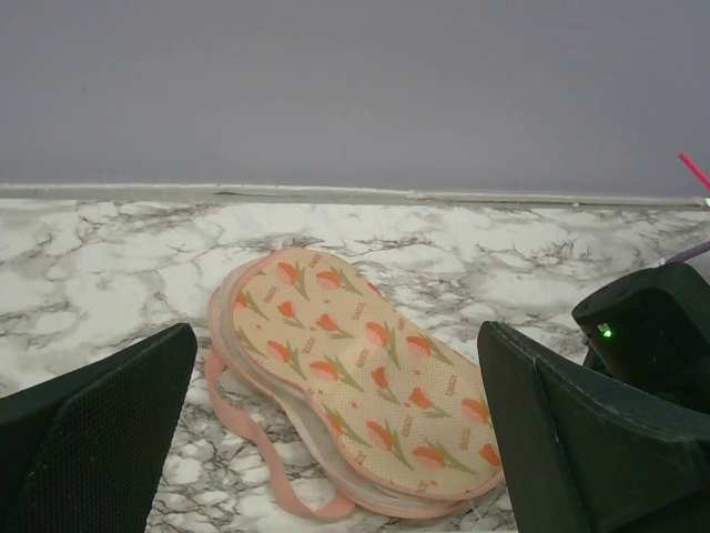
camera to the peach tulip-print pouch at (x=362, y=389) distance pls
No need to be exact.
437 millimetres

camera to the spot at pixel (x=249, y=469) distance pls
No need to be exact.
402 millimetres

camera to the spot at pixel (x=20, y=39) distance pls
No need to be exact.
492 millimetres

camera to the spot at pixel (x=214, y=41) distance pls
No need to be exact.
522 millimetres

